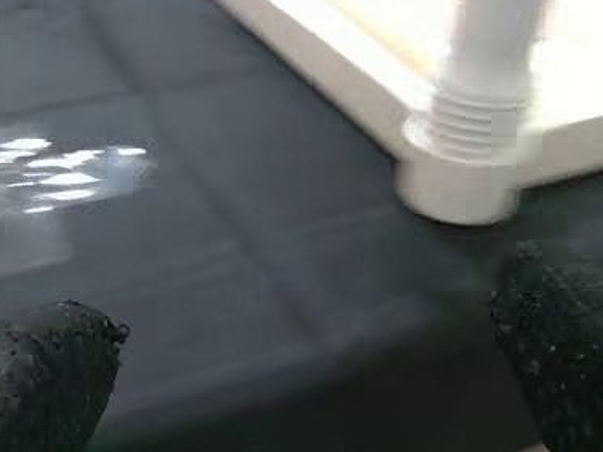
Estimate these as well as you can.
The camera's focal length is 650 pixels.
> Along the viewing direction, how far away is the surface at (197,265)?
287 mm or so.
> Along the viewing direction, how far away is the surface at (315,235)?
309 mm or so.
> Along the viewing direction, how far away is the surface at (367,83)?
386 mm or so.
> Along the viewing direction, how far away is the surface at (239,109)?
417 mm or so.
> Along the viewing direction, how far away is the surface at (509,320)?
98 mm or so.
